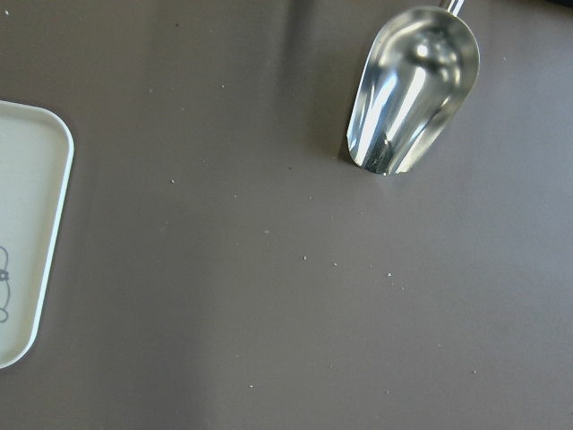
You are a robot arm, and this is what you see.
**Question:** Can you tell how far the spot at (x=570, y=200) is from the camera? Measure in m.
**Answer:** 0.393 m.

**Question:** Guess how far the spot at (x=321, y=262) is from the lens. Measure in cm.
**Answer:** 36.5 cm.

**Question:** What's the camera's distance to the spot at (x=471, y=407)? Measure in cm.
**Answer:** 37.4 cm.

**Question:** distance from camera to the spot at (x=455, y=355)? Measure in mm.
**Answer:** 375 mm.

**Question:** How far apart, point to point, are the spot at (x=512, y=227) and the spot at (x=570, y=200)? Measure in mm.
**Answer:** 66 mm.

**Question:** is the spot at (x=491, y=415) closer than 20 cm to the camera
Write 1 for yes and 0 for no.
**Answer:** 0

